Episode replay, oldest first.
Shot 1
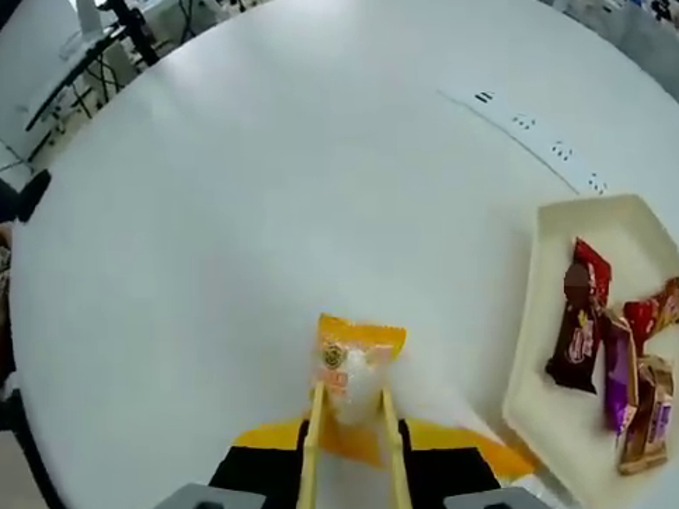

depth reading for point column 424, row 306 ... 6 inches.
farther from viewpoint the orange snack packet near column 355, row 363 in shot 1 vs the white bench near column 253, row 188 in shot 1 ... The white bench.
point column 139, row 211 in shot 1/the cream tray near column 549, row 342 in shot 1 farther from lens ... Point column 139, row 211 in shot 1.
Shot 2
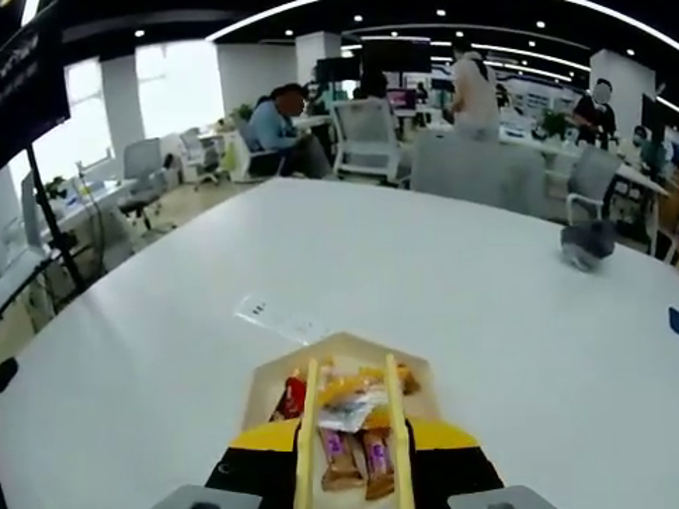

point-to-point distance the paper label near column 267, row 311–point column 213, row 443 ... 9 inches.
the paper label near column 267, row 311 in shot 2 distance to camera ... 17 inches.
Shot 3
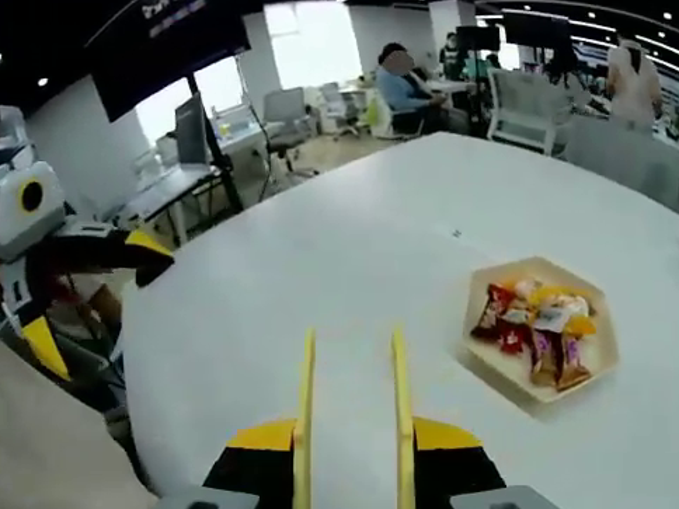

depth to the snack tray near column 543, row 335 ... 10 inches.
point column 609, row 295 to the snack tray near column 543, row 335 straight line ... 7 inches.
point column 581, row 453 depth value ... 6 inches.
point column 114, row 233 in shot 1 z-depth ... 8 inches.
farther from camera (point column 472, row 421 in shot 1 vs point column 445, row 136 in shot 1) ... Point column 445, row 136 in shot 1.
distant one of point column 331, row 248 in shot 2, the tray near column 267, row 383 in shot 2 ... Point column 331, row 248 in shot 2.
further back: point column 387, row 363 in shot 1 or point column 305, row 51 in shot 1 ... Point column 305, row 51 in shot 1.
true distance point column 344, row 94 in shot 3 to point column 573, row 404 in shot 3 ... 182 inches.
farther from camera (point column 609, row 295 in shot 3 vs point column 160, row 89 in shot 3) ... Point column 160, row 89 in shot 3.
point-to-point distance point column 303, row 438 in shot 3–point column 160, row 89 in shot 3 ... 40 inches.
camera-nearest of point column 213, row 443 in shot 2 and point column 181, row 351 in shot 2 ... Point column 213, row 443 in shot 2.
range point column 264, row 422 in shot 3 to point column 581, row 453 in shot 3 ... 13 inches.
